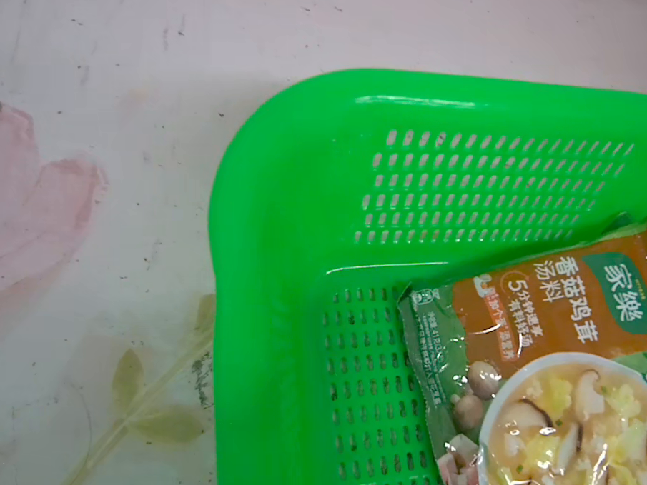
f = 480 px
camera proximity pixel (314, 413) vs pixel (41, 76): Pixel (314, 413).
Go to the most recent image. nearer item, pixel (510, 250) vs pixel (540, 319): Pixel (540, 319).
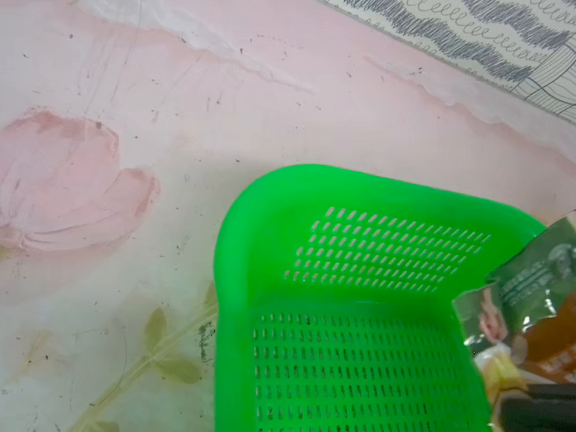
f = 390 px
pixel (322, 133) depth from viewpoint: 38.8 centimetres.
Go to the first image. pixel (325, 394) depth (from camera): 22.8 centimetres.
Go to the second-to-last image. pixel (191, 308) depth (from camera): 24.3 centimetres.
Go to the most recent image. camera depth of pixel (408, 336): 29.9 centimetres.
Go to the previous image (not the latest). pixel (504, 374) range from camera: 21.8 centimetres.
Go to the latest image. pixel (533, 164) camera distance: 52.4 centimetres.
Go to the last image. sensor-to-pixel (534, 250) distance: 21.1 centimetres.
